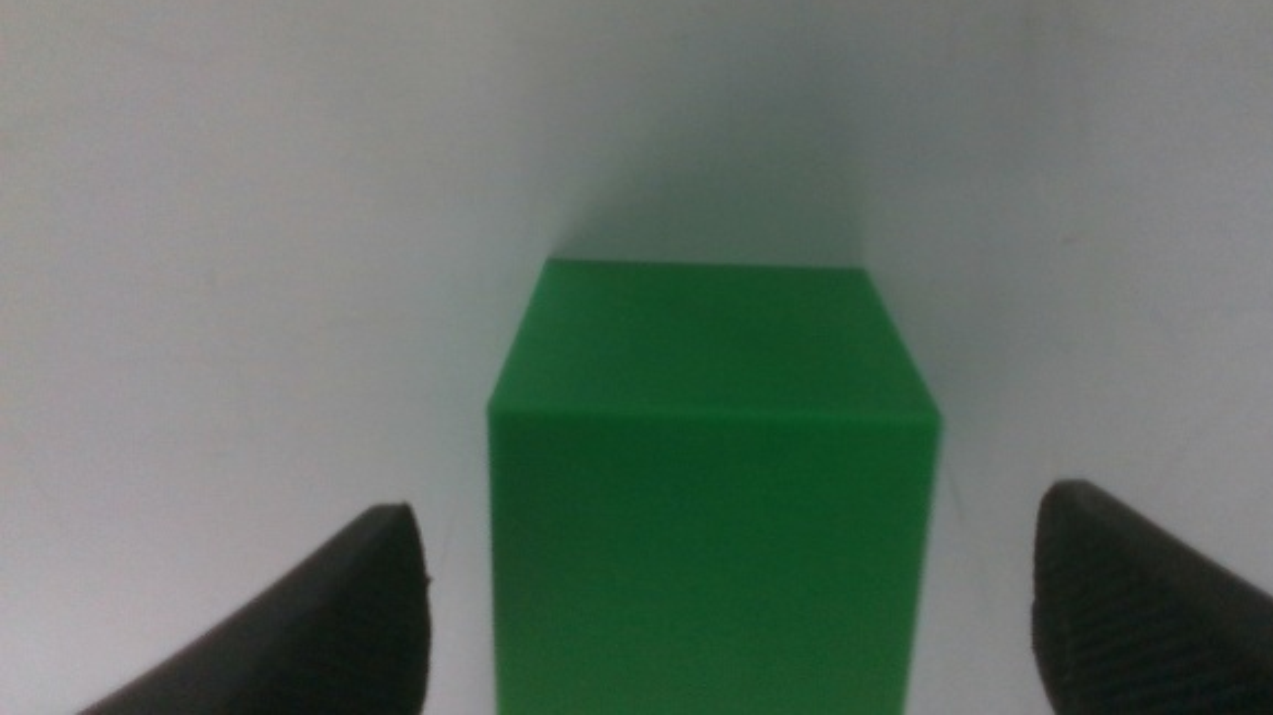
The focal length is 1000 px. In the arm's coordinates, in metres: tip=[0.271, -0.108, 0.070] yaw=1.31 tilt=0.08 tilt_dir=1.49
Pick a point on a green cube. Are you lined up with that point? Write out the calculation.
Green cube: pixel (711, 484)
Going straight down, the gripper lands at: (738, 578)
Gap right in the picture ≈ -0.004 m
Gap up in the picture ≈ 0.014 m
Picture right, in the arm's axes = (cos(yaw), sin(yaw)) = (cos(1.31), sin(1.31)) = (0.258, 0.966)
Picture up, in the arm's axes = (-sin(yaw), cos(yaw)) = (-0.966, 0.258)
Move = gap right × picture right + gap up × picture up = -0.004 × (0.258, 0.966) + 0.014 × (-0.966, 0.258) = (-0.015, 0.000) m
Goal = tip + move = (0.271, -0.108) + (-0.015, 0.000) = (0.256, -0.108) m
Length of the move = √((-0.015)² + 0.000²) = 0.015 m
Lined up (within 0.02 m)? 0.015 < 0.02, so yes
